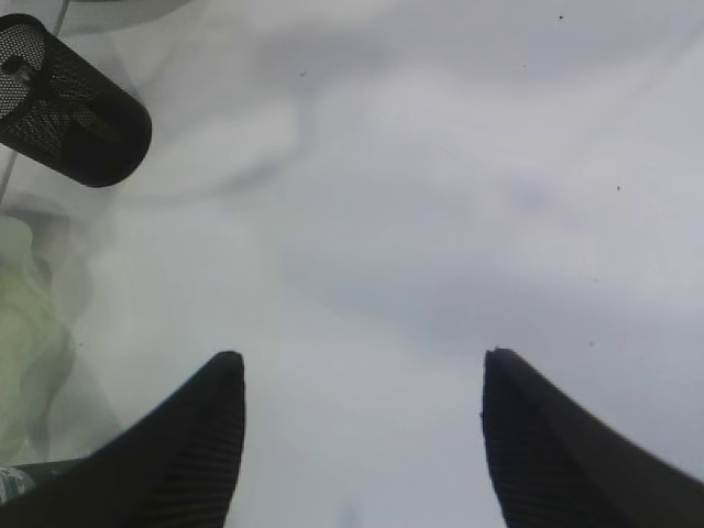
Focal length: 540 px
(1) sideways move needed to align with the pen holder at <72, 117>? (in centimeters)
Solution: left: 19.5
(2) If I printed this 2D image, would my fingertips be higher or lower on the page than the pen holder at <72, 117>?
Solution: lower
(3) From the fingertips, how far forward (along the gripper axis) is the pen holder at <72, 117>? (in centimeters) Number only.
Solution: 27.6
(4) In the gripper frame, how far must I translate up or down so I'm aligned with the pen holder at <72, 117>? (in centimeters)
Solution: up: 2.1
